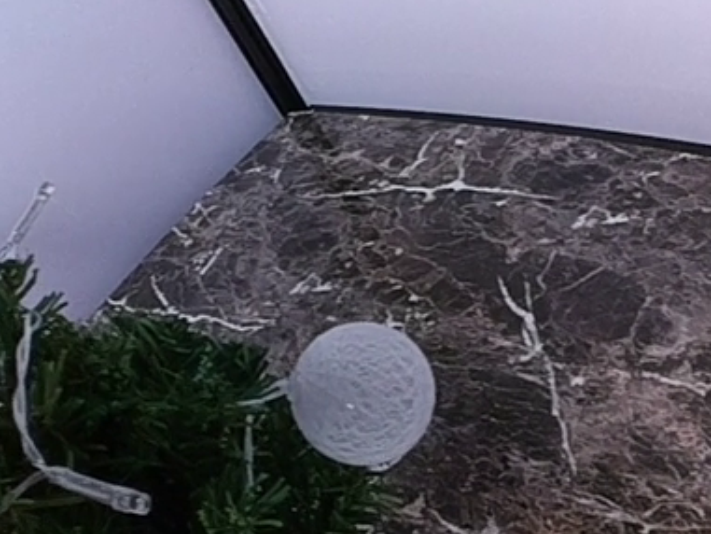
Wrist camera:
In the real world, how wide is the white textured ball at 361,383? 1.9 inches
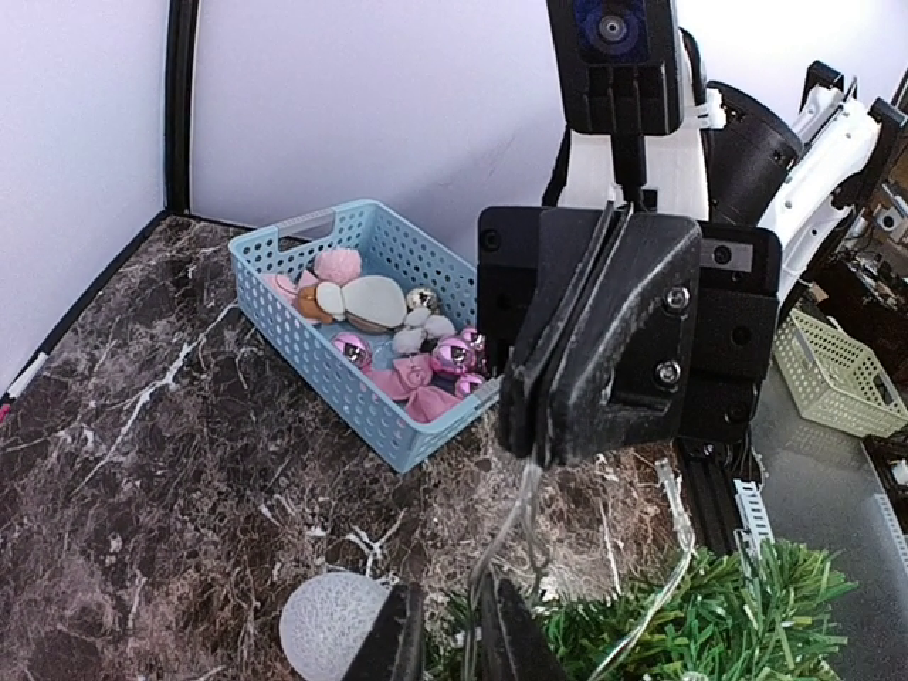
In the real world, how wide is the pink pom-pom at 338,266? 2.2 inches
